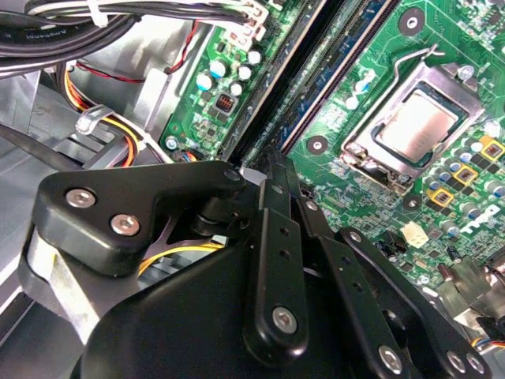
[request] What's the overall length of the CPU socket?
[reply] Roughly 7.3 centimeters at its longest.
